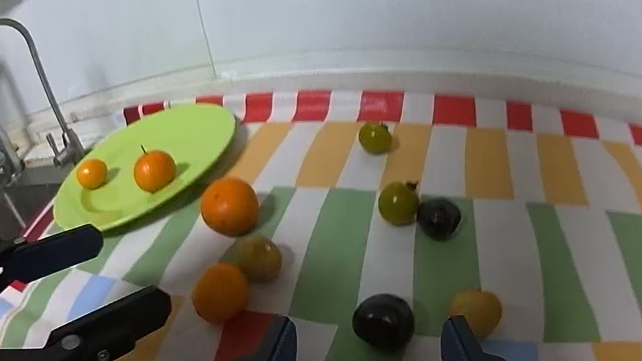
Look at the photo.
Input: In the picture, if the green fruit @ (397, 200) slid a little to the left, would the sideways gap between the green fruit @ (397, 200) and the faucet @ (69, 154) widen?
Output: no
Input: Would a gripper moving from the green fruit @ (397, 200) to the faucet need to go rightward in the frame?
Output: no
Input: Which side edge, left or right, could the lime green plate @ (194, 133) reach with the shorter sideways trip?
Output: left
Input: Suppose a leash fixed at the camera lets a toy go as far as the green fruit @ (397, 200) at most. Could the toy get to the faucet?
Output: no
